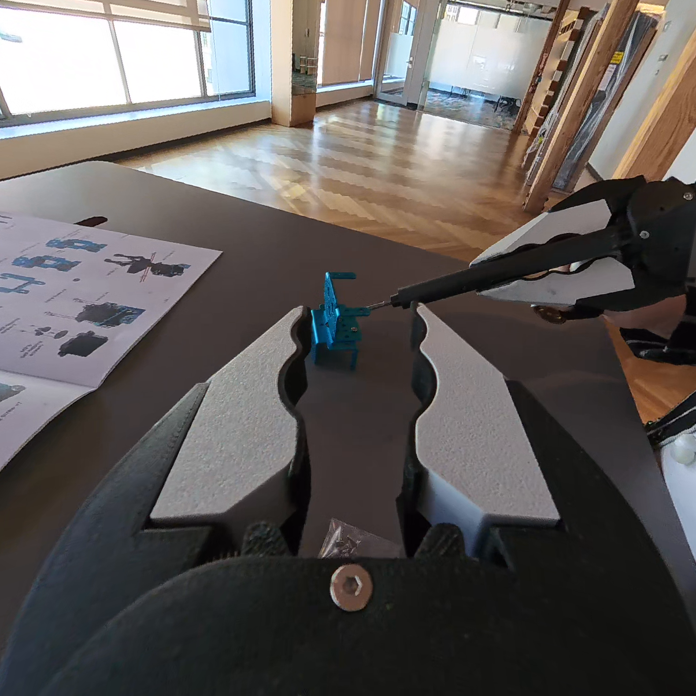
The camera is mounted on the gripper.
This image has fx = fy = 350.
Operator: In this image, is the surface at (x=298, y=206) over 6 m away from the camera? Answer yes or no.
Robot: no
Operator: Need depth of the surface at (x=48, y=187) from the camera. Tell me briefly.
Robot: The depth is 0.47 m.
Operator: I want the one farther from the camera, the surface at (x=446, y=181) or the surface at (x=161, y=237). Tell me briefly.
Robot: The farther one is the surface at (x=446, y=181).
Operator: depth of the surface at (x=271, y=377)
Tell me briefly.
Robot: It's roughly 0.10 m from the lens.
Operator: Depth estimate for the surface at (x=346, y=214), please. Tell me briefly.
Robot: Its depth is about 3.30 m.
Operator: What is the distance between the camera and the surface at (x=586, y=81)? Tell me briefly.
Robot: Its depth is about 3.15 m.
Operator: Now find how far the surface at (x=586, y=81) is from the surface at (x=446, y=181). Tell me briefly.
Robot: About 1.69 m.
